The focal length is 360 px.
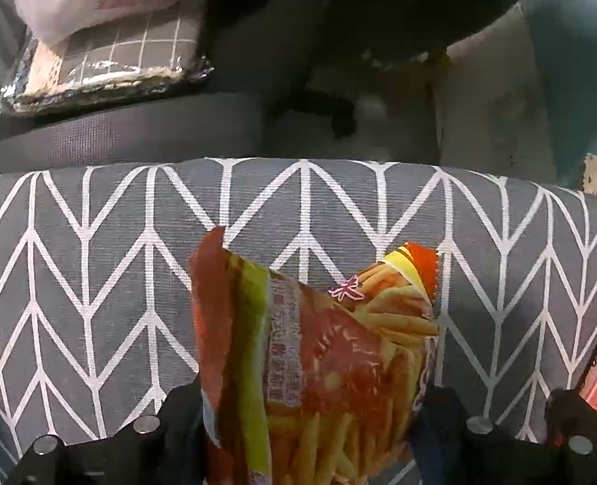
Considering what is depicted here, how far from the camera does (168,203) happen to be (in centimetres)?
12.1

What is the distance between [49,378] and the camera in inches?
4.58

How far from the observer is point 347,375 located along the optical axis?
3.16 inches

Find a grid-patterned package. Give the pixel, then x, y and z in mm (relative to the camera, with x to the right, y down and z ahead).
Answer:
(108, 59), at (-190, -184, 291)

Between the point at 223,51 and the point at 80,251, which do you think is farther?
the point at 223,51

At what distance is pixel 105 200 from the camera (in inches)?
4.69

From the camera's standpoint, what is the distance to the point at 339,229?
125 mm

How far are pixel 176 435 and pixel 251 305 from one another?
3.7 centimetres

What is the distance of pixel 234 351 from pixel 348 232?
0.066 m

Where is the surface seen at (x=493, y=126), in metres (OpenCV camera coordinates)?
(0.371, -0.228, 0.596)

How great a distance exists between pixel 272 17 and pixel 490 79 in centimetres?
47.3

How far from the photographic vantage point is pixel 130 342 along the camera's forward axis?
0.120 meters

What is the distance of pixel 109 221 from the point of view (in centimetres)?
11.9

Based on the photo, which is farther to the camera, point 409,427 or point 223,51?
point 223,51

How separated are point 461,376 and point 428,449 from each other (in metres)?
0.066

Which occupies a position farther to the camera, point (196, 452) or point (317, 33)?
point (317, 33)

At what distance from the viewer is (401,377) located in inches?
3.36

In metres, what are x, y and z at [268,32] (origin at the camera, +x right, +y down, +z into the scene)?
(-0.034, -0.228, 0.344)
